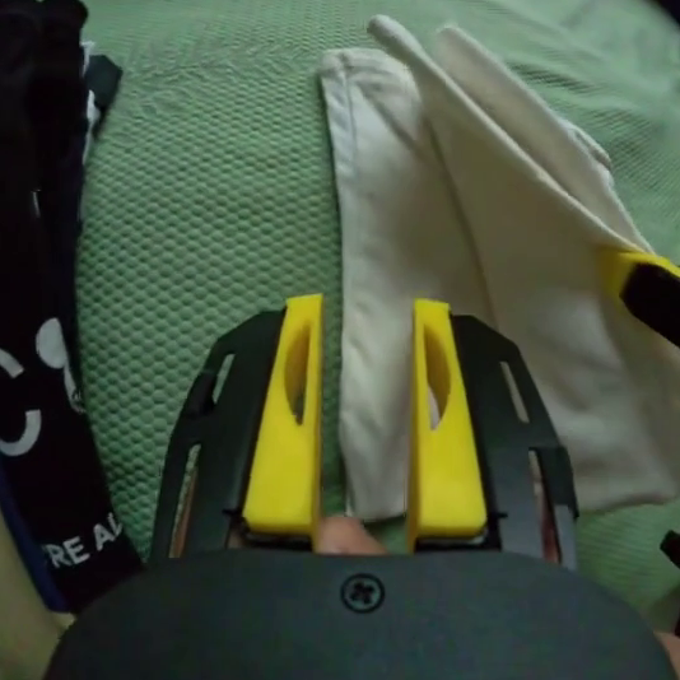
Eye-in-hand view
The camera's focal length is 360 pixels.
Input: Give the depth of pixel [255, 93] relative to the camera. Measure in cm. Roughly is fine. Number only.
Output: 26
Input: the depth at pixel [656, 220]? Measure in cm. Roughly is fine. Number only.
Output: 34
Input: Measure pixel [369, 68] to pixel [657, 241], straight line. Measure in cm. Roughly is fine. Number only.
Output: 40
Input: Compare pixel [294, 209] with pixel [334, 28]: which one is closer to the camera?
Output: pixel [294, 209]
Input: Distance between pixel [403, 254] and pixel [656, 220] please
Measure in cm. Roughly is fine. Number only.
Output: 39
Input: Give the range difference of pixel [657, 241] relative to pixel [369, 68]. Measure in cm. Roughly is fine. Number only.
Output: 7
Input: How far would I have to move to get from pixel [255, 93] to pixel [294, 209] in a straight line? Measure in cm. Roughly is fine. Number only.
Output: 12
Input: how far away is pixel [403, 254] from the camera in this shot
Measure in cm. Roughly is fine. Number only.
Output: 24
